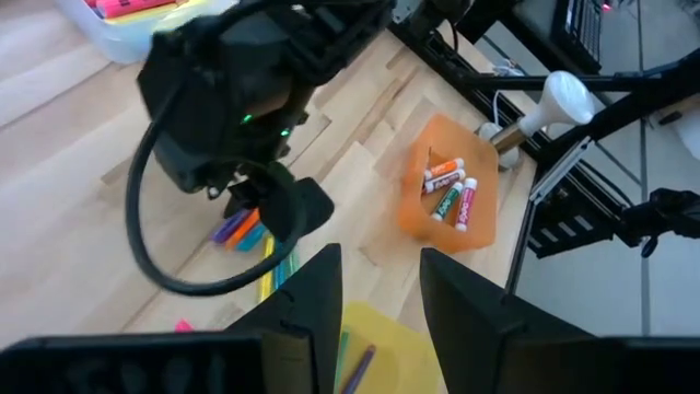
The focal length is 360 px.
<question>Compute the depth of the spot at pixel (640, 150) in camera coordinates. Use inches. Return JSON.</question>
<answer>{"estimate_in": 117.3}</answer>
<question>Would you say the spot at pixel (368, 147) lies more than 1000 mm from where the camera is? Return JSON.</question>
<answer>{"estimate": false}</answer>
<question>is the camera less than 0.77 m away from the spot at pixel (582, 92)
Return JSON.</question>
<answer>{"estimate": true}</answer>
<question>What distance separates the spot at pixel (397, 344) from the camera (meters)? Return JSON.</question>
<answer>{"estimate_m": 0.398}</answer>
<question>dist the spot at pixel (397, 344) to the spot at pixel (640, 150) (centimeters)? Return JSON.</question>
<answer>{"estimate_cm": 356.7}</answer>
